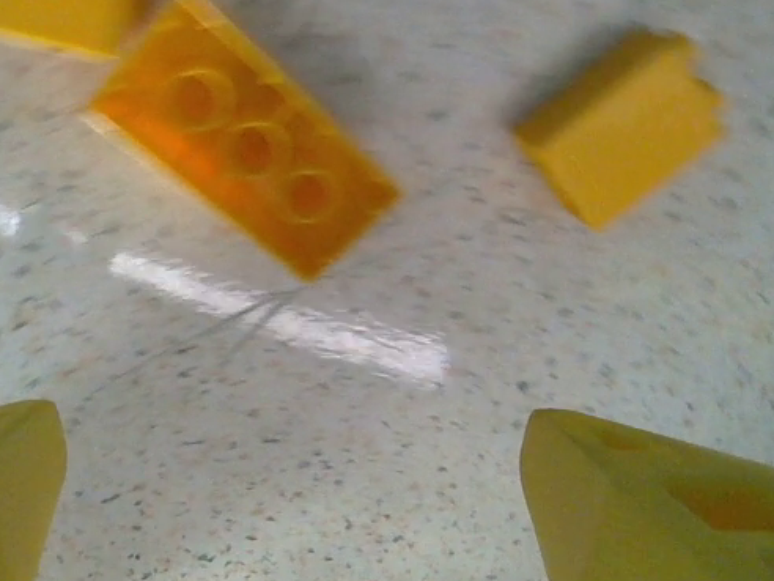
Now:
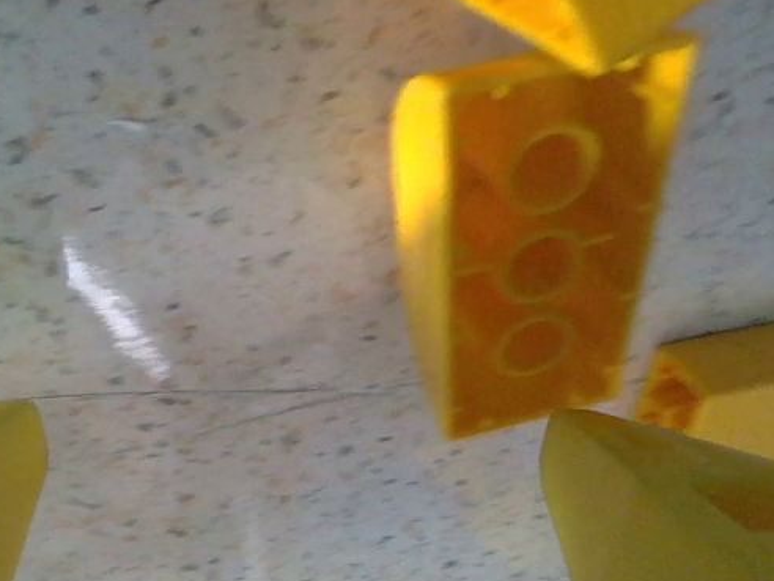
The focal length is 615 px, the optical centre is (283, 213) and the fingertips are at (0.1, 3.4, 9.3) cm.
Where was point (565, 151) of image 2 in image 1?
[196, 84]
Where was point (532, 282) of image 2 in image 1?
[256, 160]
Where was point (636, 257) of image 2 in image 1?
[307, 106]
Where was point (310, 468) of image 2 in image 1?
[323, 357]
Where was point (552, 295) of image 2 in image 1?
[277, 159]
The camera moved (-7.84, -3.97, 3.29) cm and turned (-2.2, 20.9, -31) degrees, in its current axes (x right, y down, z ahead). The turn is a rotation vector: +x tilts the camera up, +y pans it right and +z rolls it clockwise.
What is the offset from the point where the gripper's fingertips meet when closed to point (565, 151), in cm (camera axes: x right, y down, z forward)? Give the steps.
Same point in image 1: (196, 84)
Lens distortion: small
With the camera's turn undone = (196, 84) rotated by (2.2, -20.9, 31) degrees = (54, -48)
Shift in x = 54 − 565 = -511 px
Pixels from centre = 54 − 283 = -229 px
Depth = (focal length × move right − pixels from centre × move ahead) / shift = (615 × (-7.84) − (-229) × 3.29) / (-511) = (-4821.6 − (-753.41)) / (-511) = -4068.19 / (-511) = 8.0 cm
Right of the camera = (x − centre x) × depth / focal length = (565 − 283) × 8.0 / 615 = 3.7 cm
Down from the camera = (y − centre y) × depth / focal length = (151 − 213) × 8.0 / 615 = -0.8 cm
Offset = (right, down, depth) − fingertips = (3.7, -0.8, 8.0) − (0.1, 3.4, 9.3) = (3.6, -4.2, -1.3) cm
Between the fingers? no
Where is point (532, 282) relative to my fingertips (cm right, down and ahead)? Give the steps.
Same point in image 1: (256, 160)
Lens distortion: small
With the camera's turn undone = (256, 160) rotated by (2.2, -20.9, 31) degrees = (70, 62)
Shift in x = 70 − 532 = -462 px
Pixels from centre = 70 − 283 = -213 px
Depth = (focal length × move right − pixels from centre × move ahead) / shift = (615 × (-7.84) − (-213) × 3.29) / (-462) = (-4821.6 − (-700.77)) / (-462) = -4120.83 / (-462) = 8.9 cm
Right of the camera = (x − centre x) × depth / focal length = (532 − 283) × 8.9 / 615 = 3.6 cm
Down from the camera = (y − centre y) × depth / focal length = (282 − 213) × 8.9 / 615 = 1.0 cm
Offset = (right, down, depth) − fingertips = (3.6, 1.0, 8.9) − (0.1, 3.4, 9.3) = (3.5, -2.4, -0.4) cm
Between the fingers? no
